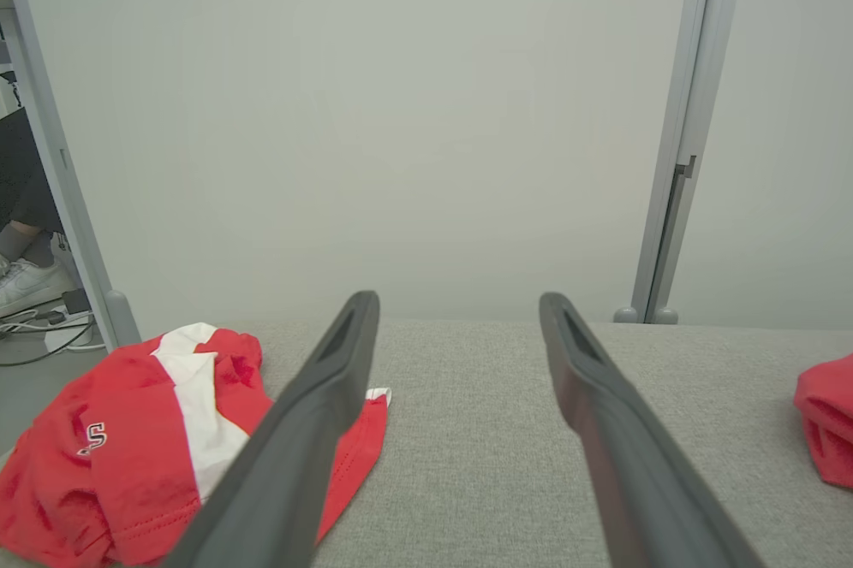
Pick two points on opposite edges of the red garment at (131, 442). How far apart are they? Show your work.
Physical span ≈ 19.6 cm
Opposite edges: (45, 564), (213, 327)
Apparent span = √((213 - 45)² + (564 - 327)²) = 291 px
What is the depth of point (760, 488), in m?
0.245
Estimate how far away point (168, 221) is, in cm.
72.1
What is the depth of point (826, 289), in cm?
70.2
